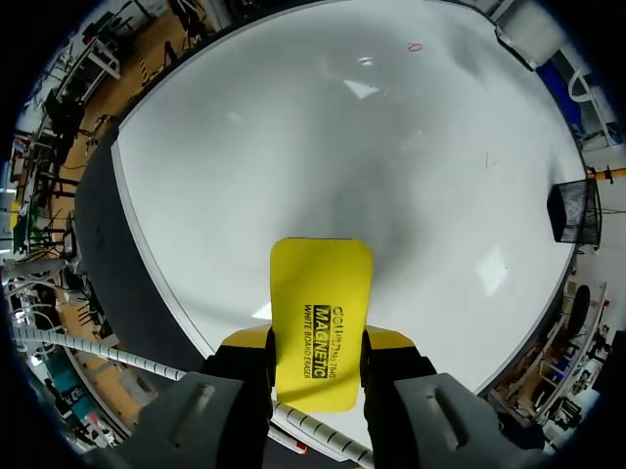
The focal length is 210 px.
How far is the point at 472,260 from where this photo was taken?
154 millimetres

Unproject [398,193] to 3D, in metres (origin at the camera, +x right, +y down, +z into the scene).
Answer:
(0.063, -0.036, 0.152)

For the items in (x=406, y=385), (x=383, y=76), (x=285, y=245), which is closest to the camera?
(x=406, y=385)

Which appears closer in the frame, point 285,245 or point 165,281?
point 285,245

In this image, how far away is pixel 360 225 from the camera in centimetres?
15.3

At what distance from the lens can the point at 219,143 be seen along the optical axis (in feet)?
0.493

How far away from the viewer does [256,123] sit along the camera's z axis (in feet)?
0.491

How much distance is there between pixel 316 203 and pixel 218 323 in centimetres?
13.3

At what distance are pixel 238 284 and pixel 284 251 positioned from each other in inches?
3.39

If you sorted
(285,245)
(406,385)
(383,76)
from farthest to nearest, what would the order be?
(383,76), (285,245), (406,385)

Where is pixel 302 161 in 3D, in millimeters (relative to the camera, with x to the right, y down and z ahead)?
(-12, -60, 151)

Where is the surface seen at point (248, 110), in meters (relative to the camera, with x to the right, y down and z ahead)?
(-0.061, -0.113, 0.149)

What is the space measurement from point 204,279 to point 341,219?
0.124 metres

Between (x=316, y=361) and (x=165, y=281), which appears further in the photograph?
(x=165, y=281)

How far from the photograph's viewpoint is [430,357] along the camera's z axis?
0.157 meters

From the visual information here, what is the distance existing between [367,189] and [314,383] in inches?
5.42

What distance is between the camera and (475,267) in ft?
0.506

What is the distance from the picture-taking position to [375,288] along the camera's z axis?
0.154m

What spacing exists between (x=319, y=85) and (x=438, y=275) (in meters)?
0.198

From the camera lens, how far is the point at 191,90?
5.82 inches

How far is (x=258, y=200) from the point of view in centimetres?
15.2

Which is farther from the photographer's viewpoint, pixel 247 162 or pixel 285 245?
pixel 247 162
